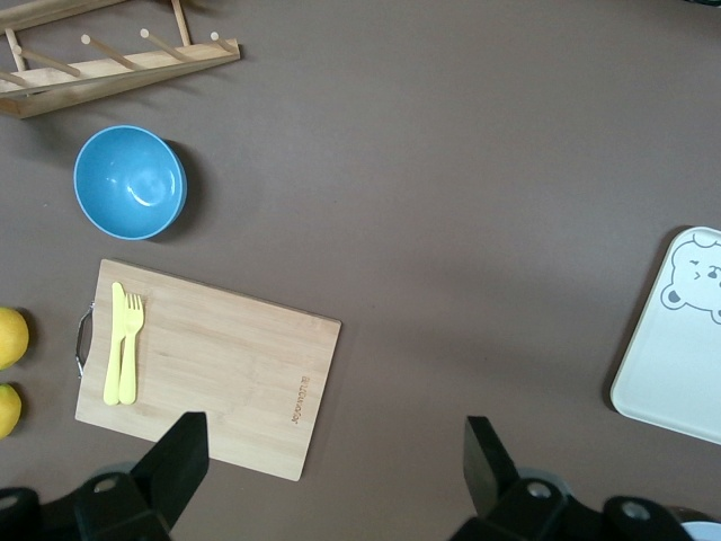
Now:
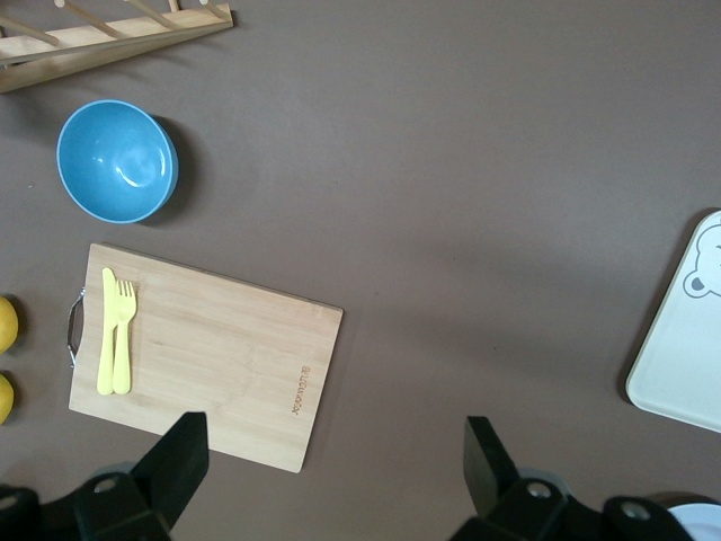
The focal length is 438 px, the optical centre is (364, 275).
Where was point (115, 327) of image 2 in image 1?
[123, 339]
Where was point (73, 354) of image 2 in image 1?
[81, 365]
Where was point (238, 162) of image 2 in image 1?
[243, 183]
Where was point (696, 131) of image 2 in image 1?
[667, 155]
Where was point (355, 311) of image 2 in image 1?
[352, 323]
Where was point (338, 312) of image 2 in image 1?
[336, 324]
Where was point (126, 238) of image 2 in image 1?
[135, 254]
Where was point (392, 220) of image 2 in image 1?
[387, 237]
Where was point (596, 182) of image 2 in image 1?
[577, 201]
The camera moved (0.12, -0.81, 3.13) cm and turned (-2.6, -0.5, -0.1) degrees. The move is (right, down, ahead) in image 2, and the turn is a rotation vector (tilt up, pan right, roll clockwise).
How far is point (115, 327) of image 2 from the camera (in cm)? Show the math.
Same point in image 1: (123, 339)
Lens distortion: small
Corrected for the turn = (123, 339) rotated by (2.6, 0.5, 0.1) degrees = (129, 318)
Parallax in x = 129 - 115 = 14 px
Pixels from centre = 129 - 364 = -235 px
Depth = (focal length * move right - pixels from centre * move ahead) / parallax = (438 * 0.12 - (-235) * 3.13) / 14 = (52.56 - (-735.55)) / 14 = 788.11 / 14 = 56.3 cm
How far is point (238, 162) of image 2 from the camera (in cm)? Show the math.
Same point in image 1: (243, 183)
Lens distortion: small
Corrected for the turn = (243, 183) rotated by (2.6, 0.5, 0.1) degrees = (246, 162)
Parallax in x = 246 - 238 = 8 px, too small to triangulate
Depth by eye ≈ 53.2 cm
